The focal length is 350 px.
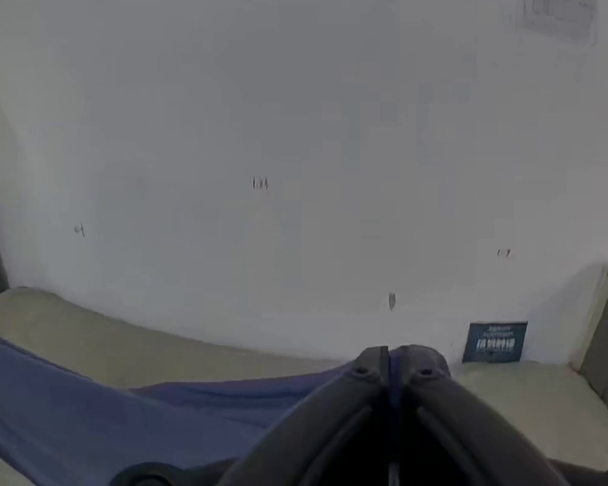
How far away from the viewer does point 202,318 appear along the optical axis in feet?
3.27

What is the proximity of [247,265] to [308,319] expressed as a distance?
21.3 centimetres

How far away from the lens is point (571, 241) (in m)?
0.72

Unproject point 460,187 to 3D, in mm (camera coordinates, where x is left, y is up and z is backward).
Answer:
(-357, 124, -731)

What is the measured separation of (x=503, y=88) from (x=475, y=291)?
1.688 feet

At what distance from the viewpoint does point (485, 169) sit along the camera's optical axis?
70.3cm

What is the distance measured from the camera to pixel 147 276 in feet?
3.24

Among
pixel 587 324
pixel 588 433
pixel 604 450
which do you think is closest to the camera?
pixel 604 450

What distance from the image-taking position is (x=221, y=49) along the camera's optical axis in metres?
0.72

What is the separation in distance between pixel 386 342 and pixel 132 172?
825mm

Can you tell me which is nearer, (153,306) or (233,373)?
(233,373)

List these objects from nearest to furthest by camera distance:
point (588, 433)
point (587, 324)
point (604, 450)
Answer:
point (604, 450) < point (588, 433) < point (587, 324)

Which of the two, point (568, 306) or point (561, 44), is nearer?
point (561, 44)

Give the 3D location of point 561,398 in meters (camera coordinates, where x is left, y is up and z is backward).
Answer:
(-0.609, -0.426, -0.657)

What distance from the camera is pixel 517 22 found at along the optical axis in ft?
1.84

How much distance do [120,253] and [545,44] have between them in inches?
49.88

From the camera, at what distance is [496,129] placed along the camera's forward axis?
0.67 metres

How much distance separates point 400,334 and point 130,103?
0.94 meters

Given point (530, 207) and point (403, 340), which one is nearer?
point (530, 207)

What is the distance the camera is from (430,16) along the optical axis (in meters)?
0.60

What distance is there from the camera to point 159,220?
91.1 centimetres

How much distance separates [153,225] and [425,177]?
28.45 inches

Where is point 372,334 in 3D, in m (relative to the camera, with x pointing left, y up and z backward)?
(-0.175, -0.249, -0.913)
